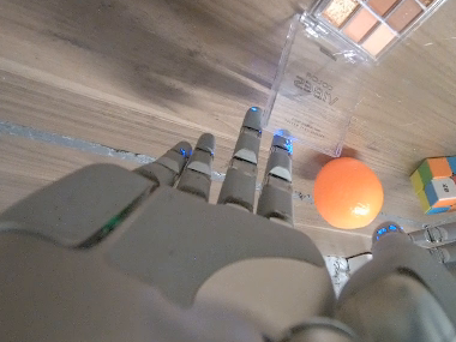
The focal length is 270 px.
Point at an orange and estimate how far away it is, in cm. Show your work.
Pixel: (346, 187)
Opposite edges: (323, 218), (371, 170)
Apparent size = √((371 - 323)² + (218 - 170)²) = 68 px
Real size ≈ 7.1 cm
Depth = focal length × real size / apparent size = 270 × 7.1 / 68 = 28.2 cm
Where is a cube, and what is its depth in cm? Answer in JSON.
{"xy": [444, 183], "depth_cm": 31.9}
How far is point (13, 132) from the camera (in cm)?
24.4
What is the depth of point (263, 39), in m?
0.184
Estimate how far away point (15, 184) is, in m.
0.317
